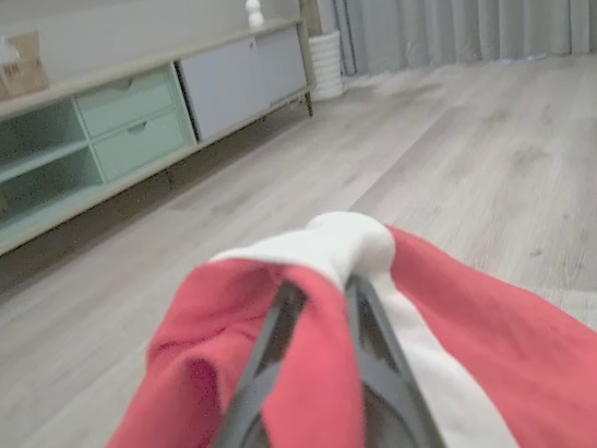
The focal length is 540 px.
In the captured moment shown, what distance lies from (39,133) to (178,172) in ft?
2.32

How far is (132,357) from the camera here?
3.830ft

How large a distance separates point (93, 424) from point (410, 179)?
4.022 ft

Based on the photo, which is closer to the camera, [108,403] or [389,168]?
[108,403]

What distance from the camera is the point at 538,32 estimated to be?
3112 mm

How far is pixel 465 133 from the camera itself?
212.2 centimetres

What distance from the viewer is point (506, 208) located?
1.45 meters

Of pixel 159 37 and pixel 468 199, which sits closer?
pixel 468 199

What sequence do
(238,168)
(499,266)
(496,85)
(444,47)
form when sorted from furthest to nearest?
(444,47) > (496,85) > (238,168) > (499,266)

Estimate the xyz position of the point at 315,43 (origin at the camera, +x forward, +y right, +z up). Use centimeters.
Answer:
(301.3, 10.3, 100.1)

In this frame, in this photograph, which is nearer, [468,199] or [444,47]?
[468,199]

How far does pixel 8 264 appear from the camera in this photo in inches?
72.87

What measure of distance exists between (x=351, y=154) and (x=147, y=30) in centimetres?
106.6

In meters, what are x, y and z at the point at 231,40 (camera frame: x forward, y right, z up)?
(2.285, -0.273, 0.763)

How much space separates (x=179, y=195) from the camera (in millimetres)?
2159

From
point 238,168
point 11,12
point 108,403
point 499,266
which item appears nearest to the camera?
point 108,403

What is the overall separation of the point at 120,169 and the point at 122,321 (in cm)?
71.2

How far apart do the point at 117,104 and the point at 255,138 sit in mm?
983

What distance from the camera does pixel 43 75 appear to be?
1.78 m

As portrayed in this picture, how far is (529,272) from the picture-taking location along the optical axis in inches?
45.08

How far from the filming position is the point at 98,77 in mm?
1755

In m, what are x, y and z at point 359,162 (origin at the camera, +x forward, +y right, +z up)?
(2.063, 0.239, 0.236)

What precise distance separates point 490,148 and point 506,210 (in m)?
0.55
